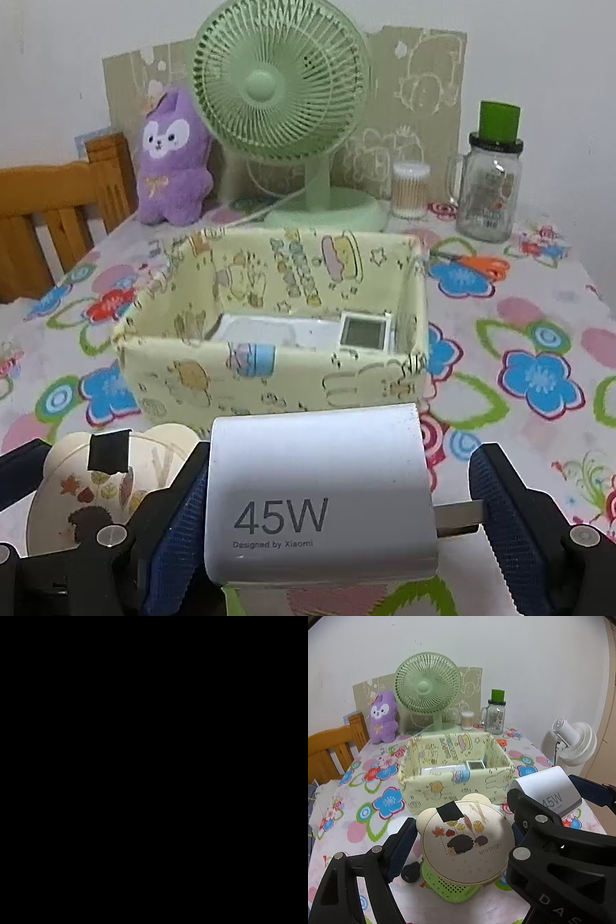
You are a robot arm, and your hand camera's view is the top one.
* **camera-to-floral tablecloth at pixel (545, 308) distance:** 0.404 metres
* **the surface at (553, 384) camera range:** 0.317 metres
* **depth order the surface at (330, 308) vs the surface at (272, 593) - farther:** the surface at (330, 308)
